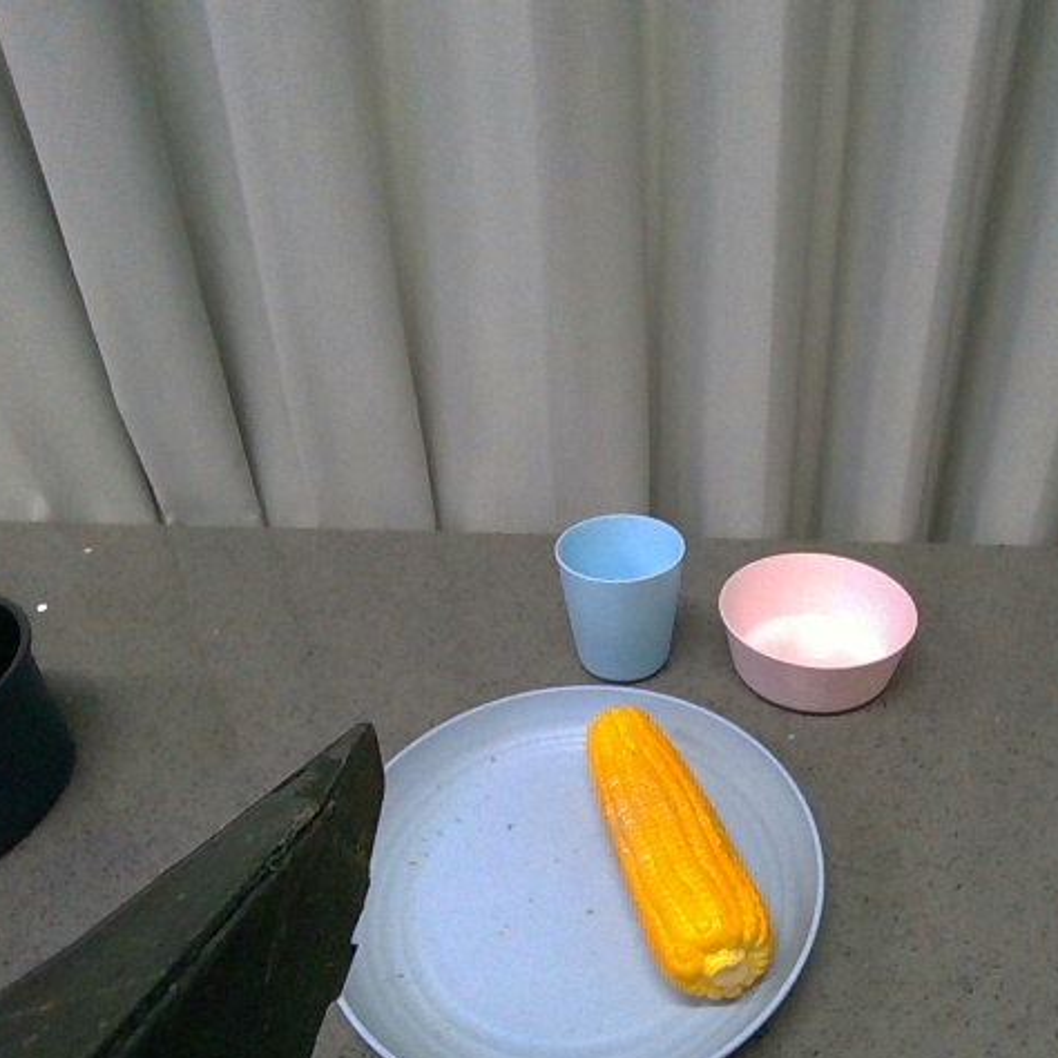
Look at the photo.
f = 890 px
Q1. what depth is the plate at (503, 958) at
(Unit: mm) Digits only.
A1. 384

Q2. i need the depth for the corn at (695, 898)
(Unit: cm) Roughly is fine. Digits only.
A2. 36

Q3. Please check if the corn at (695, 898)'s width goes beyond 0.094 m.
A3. No

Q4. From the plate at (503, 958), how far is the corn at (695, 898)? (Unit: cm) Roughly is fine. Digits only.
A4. 9

